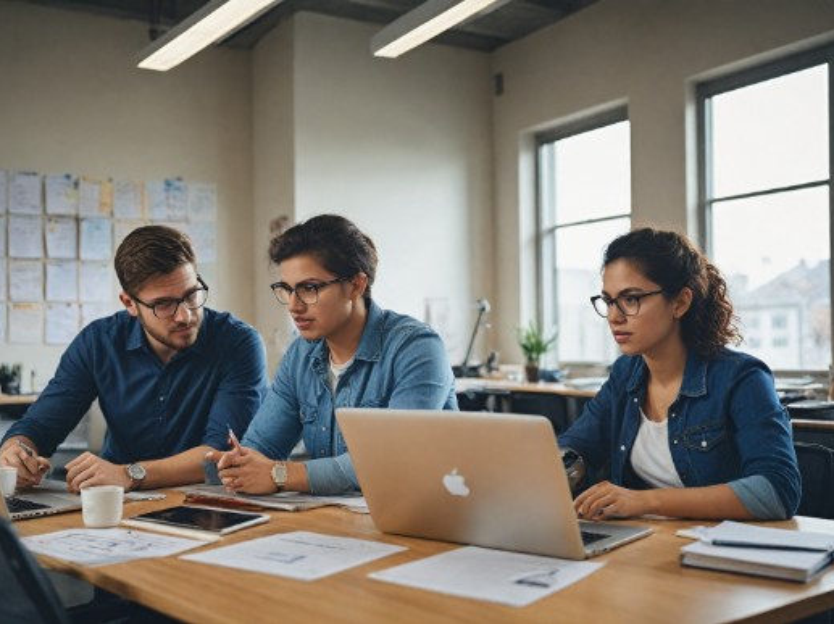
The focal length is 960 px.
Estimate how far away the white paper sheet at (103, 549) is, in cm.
148.1
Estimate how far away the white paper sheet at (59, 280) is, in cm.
550.0
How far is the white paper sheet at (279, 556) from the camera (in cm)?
139.2
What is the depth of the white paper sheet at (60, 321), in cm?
548.4
